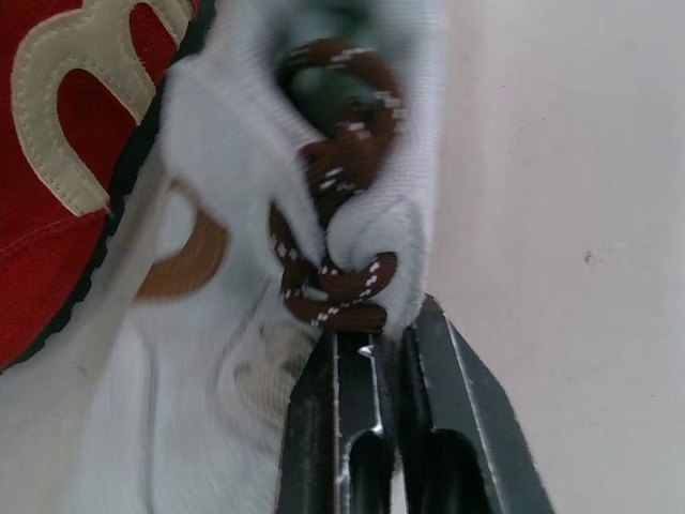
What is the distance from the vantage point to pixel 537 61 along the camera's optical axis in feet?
0.39

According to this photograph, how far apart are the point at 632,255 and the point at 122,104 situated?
0.14 m

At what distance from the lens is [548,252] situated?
11.2 cm

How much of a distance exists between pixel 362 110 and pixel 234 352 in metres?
0.06

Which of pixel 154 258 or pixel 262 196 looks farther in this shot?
pixel 154 258

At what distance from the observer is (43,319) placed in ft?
0.38

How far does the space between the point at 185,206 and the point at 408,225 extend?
54 mm

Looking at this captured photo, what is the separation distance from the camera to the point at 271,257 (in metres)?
0.08

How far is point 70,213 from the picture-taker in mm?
114

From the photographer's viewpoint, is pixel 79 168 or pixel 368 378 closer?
pixel 368 378

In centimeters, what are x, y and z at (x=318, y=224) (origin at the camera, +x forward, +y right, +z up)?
(7.0, -0.4, 0.6)

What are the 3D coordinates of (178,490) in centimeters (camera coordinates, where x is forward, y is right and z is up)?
(8.8, -3.5, -4.9)

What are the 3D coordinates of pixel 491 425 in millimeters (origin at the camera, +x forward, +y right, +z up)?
(60, 22, -24)

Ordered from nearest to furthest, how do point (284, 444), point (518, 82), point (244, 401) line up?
point (284, 444), point (244, 401), point (518, 82)

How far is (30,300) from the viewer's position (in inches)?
4.57

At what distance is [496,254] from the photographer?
0.11 metres

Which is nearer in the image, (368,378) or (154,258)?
(368,378)

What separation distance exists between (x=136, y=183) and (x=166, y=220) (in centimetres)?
2.7

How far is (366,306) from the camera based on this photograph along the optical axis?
7.1 centimetres

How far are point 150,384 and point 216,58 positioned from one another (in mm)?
73

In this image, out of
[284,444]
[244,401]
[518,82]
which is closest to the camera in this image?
[284,444]

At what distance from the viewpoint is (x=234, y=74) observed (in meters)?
0.07
